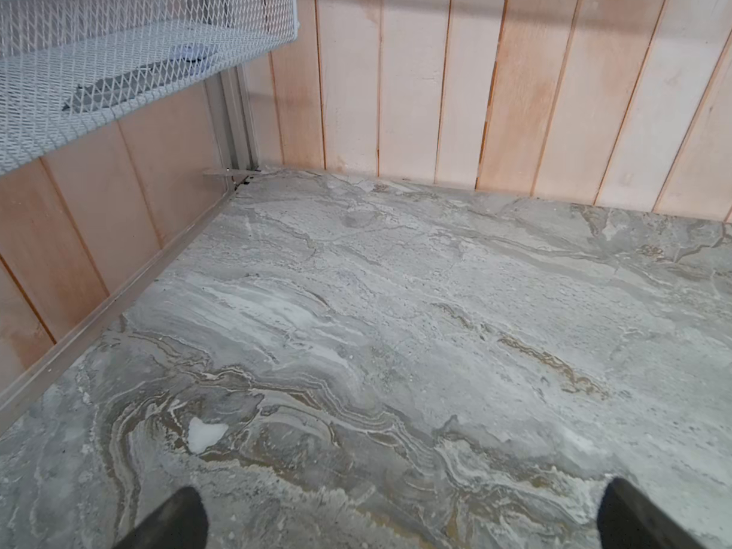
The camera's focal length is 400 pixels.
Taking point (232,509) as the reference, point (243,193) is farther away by 231 mm.
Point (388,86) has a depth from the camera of 437 mm.
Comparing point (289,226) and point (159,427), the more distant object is point (289,226).
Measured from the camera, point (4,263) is 293 mm away.
